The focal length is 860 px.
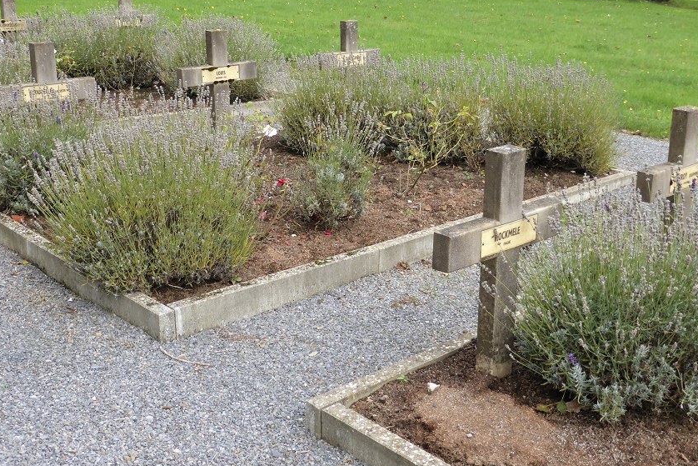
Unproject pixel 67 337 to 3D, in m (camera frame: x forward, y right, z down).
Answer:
(4.52, -1.46, 0.54)

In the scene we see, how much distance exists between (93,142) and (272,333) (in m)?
1.60

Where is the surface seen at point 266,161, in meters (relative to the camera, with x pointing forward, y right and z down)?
(7.34, -0.70, -0.61)

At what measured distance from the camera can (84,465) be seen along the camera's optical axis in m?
3.40

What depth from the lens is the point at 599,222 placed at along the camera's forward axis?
3.59 metres

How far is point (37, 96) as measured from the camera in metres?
6.59

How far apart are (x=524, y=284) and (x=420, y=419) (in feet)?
2.37

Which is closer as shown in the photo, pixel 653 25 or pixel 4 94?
pixel 4 94

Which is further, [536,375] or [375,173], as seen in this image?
[375,173]

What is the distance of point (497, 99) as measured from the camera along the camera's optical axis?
7209 millimetres

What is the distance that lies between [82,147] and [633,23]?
53.5 feet

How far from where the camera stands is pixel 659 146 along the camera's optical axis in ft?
28.4

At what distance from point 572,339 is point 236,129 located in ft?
11.0

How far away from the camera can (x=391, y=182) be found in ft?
22.4

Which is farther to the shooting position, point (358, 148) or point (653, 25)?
point (653, 25)

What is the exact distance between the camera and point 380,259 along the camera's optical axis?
538 centimetres

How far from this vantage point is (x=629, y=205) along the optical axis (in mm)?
3754

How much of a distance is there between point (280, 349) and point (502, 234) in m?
1.43

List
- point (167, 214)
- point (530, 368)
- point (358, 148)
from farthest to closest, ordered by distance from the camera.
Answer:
point (358, 148), point (167, 214), point (530, 368)

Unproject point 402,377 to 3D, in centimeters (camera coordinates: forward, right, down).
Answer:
(381, 24, 64)

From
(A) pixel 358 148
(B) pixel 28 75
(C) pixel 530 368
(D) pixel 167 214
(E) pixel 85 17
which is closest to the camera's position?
(C) pixel 530 368

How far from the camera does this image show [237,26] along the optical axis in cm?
1045

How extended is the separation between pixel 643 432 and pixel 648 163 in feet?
16.8
